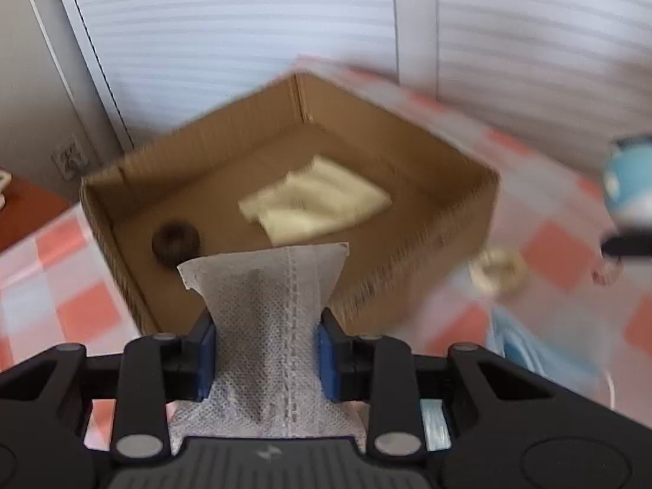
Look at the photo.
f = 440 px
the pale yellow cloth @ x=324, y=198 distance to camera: 36.8 centimetres
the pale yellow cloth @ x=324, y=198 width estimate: 9.6 centimetres
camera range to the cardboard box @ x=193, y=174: 43.1 centimetres
